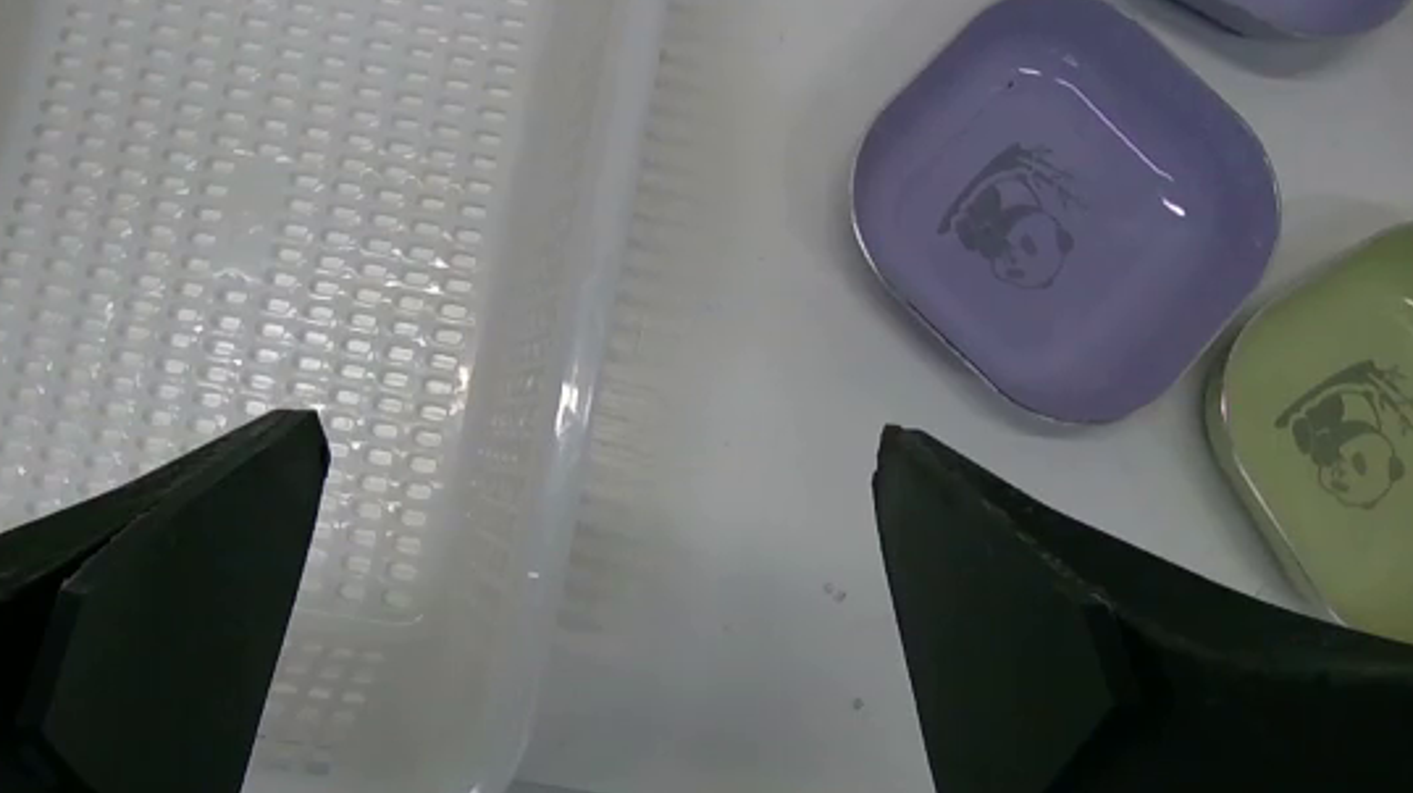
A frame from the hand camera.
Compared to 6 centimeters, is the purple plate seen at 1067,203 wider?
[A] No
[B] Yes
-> B
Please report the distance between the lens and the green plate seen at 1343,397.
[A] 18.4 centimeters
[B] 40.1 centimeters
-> B
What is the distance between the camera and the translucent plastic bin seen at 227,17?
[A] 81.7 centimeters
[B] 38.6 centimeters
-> B
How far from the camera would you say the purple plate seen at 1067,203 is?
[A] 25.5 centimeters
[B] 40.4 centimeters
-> B
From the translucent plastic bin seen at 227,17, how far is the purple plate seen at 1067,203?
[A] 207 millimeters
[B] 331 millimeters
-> B
